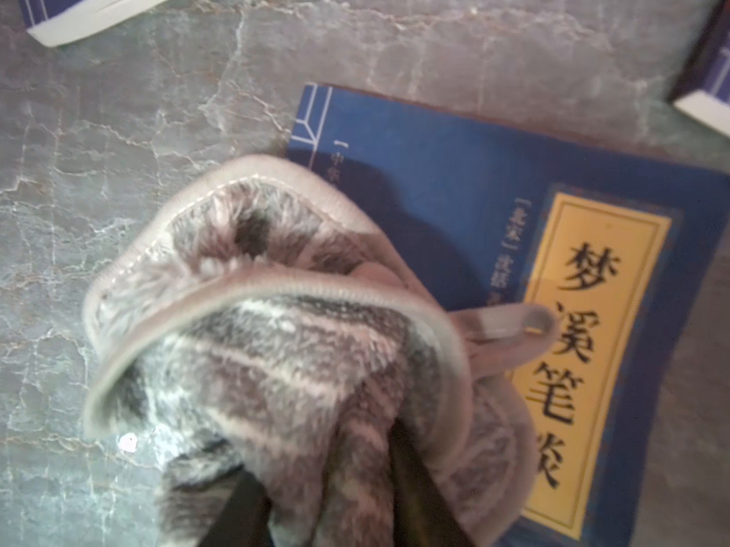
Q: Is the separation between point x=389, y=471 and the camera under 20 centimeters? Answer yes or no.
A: Yes
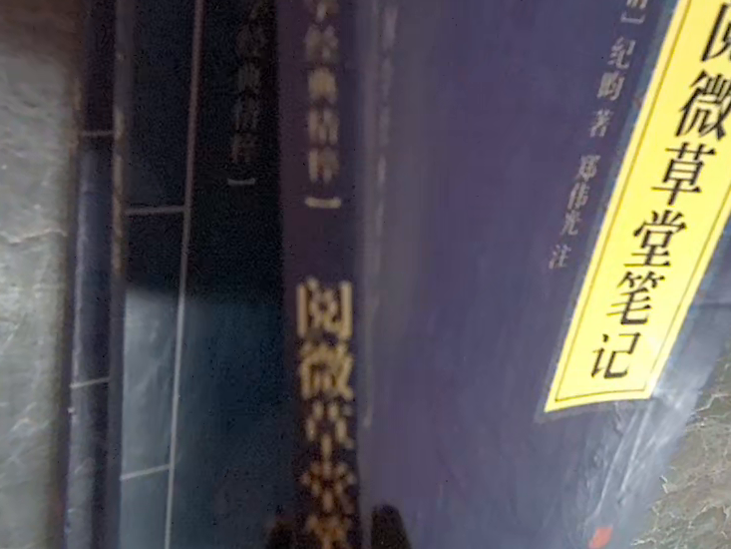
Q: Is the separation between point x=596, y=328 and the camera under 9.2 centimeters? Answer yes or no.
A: No
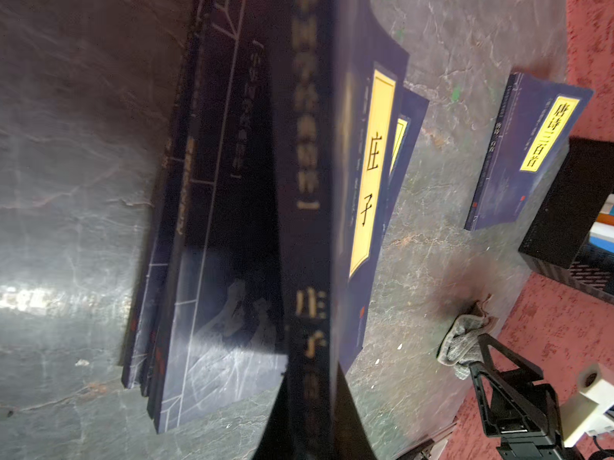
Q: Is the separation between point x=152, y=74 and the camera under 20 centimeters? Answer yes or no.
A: Yes
